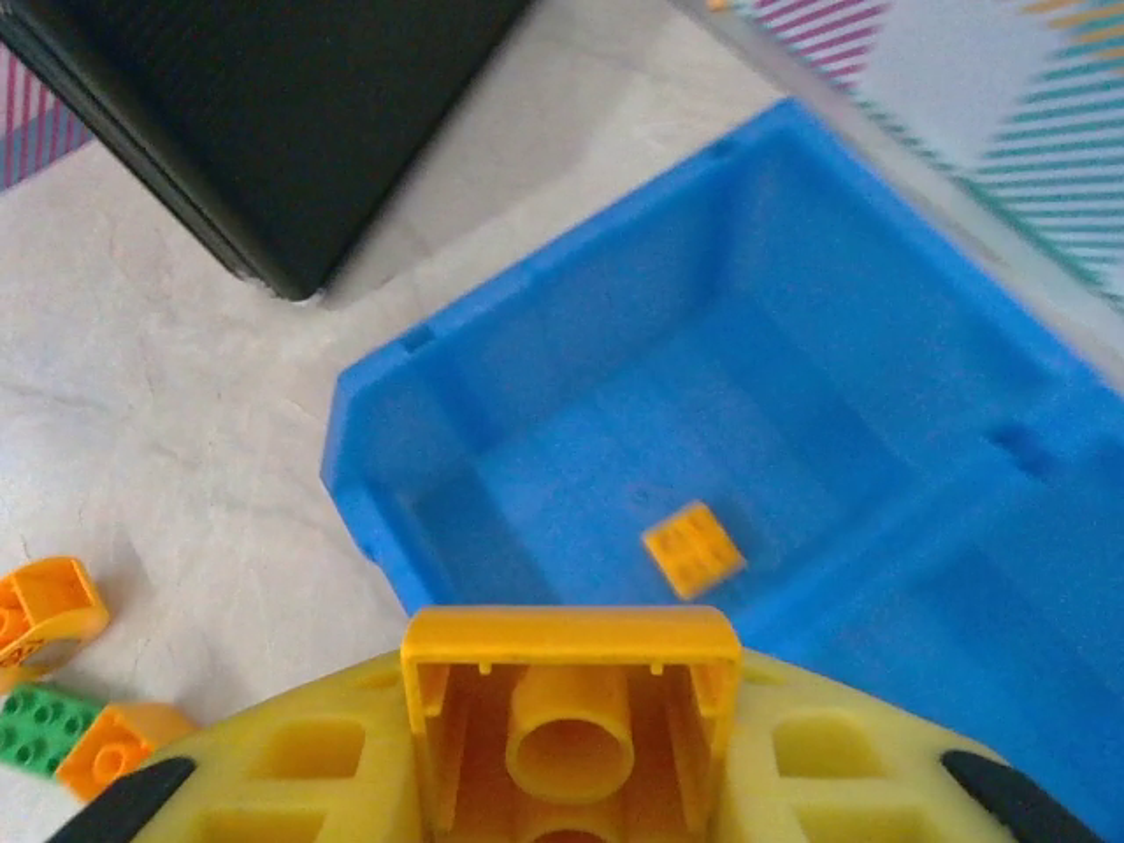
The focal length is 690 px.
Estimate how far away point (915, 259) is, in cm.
24.2
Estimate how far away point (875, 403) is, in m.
0.312
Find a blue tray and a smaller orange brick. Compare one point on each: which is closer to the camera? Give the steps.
Blue tray: at (759, 343), depth ≈ 35.1 cm
Smaller orange brick: at (689, 543), depth ≈ 30.1 cm
Compare the depths: 30.1 < 35.1
Closer: smaller orange brick
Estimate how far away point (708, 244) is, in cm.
30.3
